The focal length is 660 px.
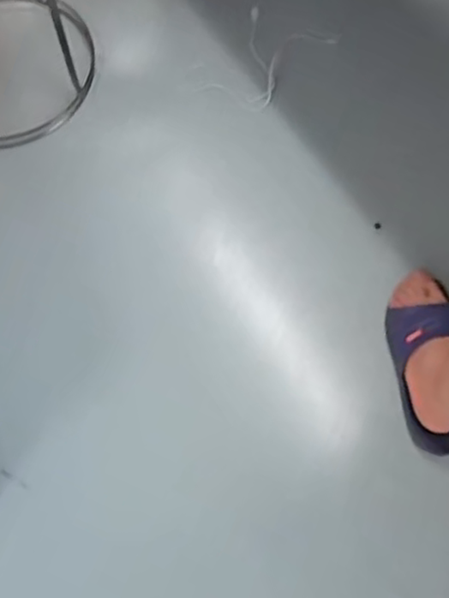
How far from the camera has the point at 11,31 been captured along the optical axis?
1.27m

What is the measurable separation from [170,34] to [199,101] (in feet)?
0.59

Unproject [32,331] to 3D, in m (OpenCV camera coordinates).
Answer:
(-0.338, 0.057, 1.147)

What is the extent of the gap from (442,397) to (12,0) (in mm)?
1098

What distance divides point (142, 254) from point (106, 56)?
1.359 feet

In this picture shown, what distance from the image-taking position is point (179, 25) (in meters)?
1.31

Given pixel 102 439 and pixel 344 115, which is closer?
pixel 102 439

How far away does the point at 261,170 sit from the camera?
1.23 meters

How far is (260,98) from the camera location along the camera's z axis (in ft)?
3.97

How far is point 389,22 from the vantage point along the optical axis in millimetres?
1280

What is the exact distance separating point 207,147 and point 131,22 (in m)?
0.35

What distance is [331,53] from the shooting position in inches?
49.60

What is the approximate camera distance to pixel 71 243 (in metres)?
1.20

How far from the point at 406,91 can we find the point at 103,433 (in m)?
0.85

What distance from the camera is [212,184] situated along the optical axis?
1.25 m

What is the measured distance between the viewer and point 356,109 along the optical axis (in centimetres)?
124.5

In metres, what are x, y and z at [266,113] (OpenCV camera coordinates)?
(0.078, -0.350, 1.213)

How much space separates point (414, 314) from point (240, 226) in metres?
0.36

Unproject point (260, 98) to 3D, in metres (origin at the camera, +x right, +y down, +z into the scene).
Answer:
(0.067, -0.378, 1.211)

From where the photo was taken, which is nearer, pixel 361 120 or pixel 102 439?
pixel 102 439

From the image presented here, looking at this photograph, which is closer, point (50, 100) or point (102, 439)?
point (102, 439)
